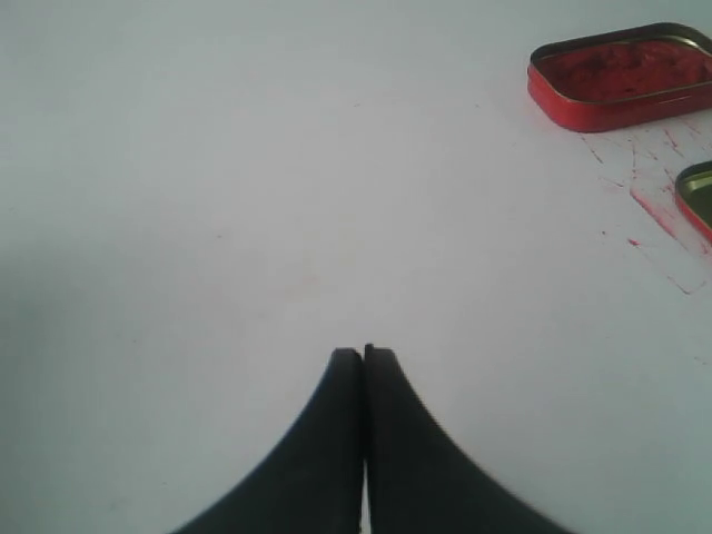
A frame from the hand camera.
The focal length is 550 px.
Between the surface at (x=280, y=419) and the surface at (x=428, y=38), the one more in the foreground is the surface at (x=280, y=419).
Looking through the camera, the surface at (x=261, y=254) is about 0.31 m away.
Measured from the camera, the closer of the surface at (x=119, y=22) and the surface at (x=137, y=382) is the surface at (x=137, y=382).
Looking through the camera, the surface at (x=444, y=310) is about 0.27 m away.
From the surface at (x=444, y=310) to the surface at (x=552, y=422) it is 0.07 m.
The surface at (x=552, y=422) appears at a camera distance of 0.23 m.
